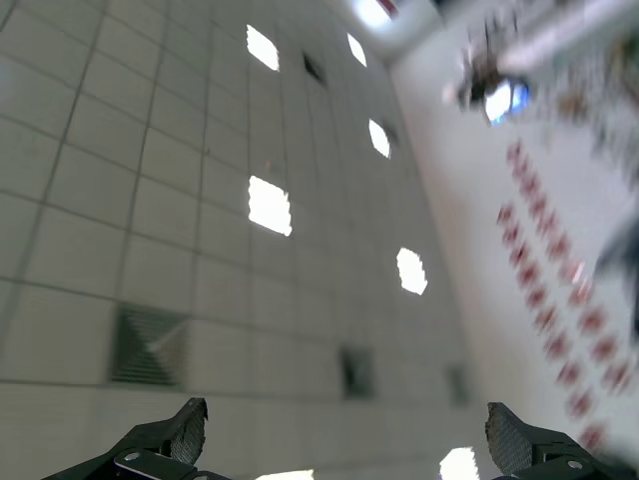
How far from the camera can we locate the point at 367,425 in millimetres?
4122

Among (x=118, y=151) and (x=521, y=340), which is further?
(x=521, y=340)

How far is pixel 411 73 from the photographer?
8.37m

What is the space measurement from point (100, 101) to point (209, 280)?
1811 millimetres

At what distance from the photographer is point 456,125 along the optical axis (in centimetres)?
735.5

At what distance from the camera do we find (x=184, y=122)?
12.913 ft

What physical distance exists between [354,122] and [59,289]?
17.150 feet

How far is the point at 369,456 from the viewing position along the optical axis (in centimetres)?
395.9

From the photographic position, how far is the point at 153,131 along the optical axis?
11.892ft

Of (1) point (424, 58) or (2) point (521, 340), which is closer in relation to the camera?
(2) point (521, 340)

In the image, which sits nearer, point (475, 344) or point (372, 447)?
point (372, 447)

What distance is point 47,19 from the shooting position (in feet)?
10.83

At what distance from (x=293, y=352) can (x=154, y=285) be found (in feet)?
4.83

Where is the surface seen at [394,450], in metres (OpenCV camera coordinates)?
(0.801, 2.271, 4.251)

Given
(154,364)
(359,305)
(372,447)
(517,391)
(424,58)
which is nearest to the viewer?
(154,364)

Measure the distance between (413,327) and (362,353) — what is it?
126.0 cm

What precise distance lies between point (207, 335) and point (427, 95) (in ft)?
22.40

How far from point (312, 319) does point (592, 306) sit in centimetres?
390.5

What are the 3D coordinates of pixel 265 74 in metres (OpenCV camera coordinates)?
(-0.772, -2.294, 5.321)

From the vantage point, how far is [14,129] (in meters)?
2.76

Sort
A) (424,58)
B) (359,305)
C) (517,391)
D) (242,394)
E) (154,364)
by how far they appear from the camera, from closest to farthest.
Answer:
1. (154,364)
2. (242,394)
3. (359,305)
4. (517,391)
5. (424,58)

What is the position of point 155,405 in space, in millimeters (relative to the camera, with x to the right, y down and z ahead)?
(-1153, 1127, 2690)

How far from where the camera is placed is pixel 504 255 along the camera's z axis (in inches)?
244.98
